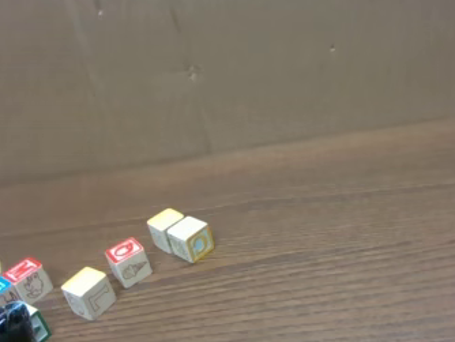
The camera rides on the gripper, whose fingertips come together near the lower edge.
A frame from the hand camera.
The red-edged block located at (x=27, y=277) is located 390 mm from the end effector's fingertips.
